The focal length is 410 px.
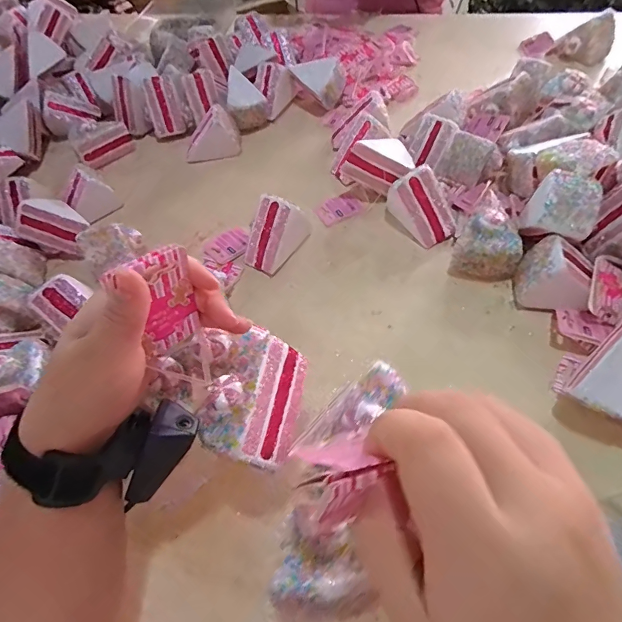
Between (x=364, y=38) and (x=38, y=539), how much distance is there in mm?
927

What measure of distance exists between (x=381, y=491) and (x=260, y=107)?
675 millimetres

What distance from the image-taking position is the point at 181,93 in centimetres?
66.8

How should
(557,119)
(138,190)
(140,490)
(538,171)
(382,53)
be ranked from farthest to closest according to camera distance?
(382,53) > (138,190) > (557,119) > (538,171) > (140,490)

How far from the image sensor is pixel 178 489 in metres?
0.376

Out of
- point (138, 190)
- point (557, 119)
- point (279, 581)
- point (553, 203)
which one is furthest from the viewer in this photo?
point (138, 190)

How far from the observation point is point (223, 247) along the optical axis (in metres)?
0.544

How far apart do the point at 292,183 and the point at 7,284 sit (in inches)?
15.70

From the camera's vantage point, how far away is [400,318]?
1.497 feet

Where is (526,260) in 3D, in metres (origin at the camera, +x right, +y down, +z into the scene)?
(0.231, -0.054, 0.441)

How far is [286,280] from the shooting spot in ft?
1.656

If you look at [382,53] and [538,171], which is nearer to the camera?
[538,171]

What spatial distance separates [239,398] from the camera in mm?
281

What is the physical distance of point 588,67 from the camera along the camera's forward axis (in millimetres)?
717

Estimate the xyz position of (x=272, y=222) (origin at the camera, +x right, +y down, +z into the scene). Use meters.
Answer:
(-0.047, -0.108, 0.503)

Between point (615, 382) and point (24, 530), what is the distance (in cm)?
42.4

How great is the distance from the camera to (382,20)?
89.5 centimetres

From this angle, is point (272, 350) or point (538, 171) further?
point (538, 171)

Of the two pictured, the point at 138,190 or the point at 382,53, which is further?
the point at 382,53

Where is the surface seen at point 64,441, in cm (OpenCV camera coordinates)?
(-13.0, 6.9, 21.8)

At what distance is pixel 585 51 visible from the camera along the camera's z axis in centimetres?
70.1

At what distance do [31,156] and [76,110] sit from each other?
0.109m

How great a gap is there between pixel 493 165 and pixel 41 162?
725 millimetres
